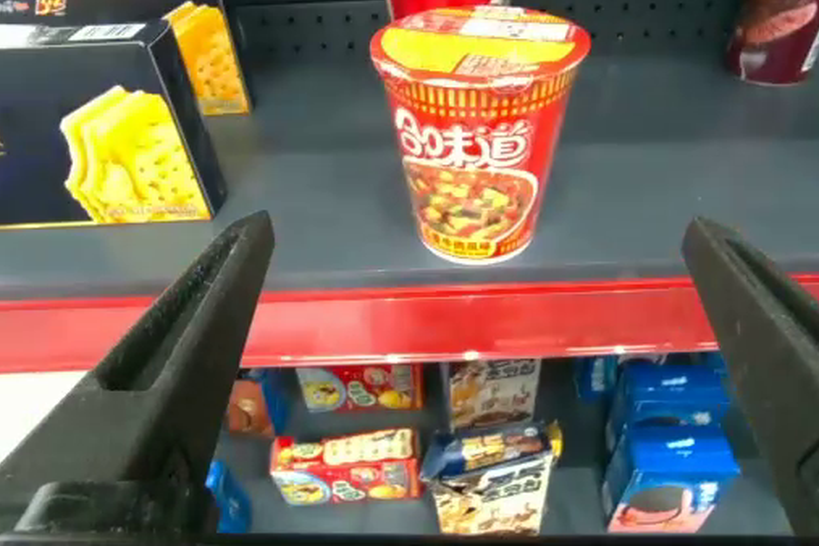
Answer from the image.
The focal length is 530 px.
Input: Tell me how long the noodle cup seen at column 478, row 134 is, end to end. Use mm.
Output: 111 mm
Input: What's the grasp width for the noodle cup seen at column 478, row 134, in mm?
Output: 72 mm
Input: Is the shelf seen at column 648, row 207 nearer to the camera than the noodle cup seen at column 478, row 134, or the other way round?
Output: The noodle cup
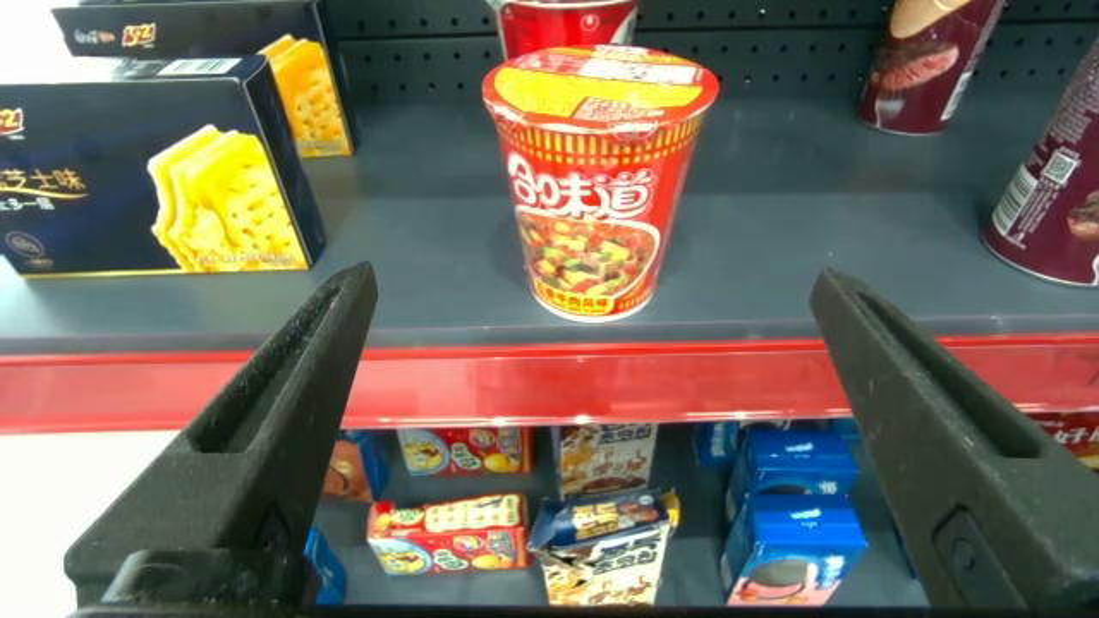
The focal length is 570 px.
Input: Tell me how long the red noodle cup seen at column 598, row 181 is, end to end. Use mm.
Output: 109 mm
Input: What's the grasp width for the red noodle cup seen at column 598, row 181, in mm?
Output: 71 mm
